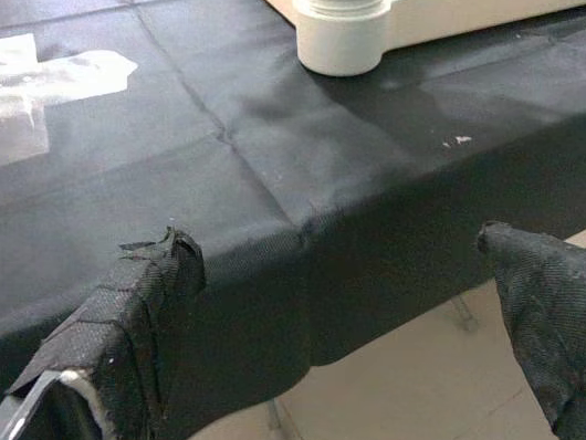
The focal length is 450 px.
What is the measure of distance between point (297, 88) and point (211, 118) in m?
0.057

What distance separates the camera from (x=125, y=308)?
0.070m

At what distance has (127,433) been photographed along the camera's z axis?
70 mm

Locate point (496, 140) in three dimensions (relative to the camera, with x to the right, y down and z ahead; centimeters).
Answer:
(10.7, -4.1, 23.2)

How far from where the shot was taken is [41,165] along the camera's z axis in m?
0.230

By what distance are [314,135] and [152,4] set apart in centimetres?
22.0

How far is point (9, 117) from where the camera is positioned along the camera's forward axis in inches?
10.20

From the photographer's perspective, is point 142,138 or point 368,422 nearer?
point 142,138

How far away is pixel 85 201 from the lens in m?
0.211

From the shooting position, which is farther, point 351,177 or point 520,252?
point 351,177

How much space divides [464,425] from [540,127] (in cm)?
69.2

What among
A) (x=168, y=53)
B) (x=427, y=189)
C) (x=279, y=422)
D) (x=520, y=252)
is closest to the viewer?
(x=520, y=252)

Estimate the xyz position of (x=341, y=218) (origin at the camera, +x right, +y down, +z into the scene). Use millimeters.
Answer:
(22, 0, 203)

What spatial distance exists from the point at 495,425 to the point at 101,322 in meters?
0.871

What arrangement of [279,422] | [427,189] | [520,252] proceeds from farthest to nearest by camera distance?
[279,422] → [427,189] → [520,252]

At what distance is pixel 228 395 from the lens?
22.4 cm

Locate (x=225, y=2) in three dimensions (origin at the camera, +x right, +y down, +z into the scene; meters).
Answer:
(-0.056, -0.179, 0.369)

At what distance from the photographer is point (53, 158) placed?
0.233 m

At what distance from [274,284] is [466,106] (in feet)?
0.504

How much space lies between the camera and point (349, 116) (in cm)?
25.2

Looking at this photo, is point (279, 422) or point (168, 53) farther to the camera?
point (279, 422)

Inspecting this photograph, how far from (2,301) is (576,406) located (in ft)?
0.618

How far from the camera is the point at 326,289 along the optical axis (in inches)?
8.54
